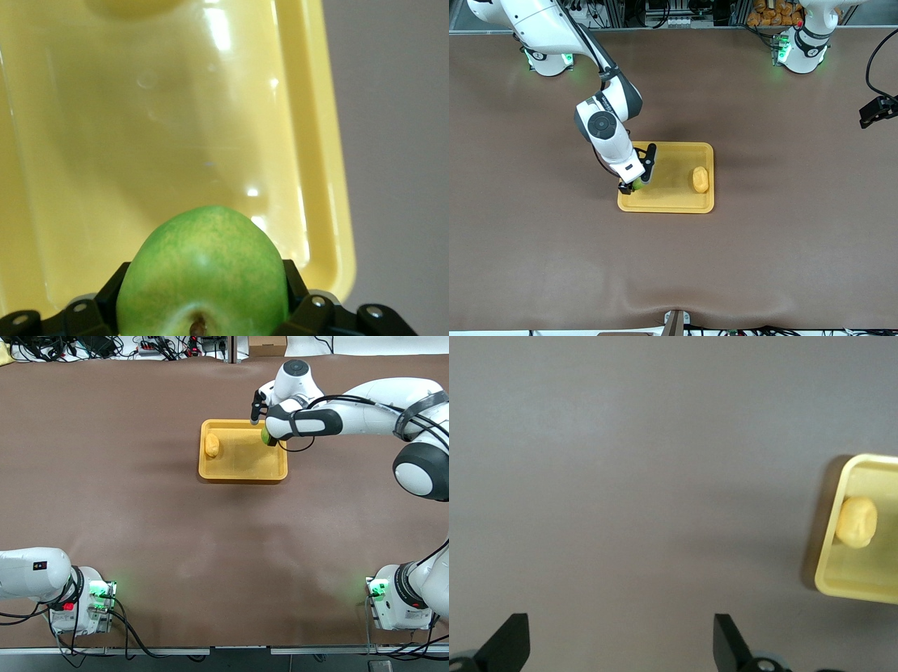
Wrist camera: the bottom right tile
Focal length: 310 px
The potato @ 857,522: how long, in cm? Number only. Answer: 9.0
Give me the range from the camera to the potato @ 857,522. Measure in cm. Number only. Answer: 53.4
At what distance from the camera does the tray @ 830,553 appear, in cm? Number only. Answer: 58.9
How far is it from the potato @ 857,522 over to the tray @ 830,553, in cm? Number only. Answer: 8.3
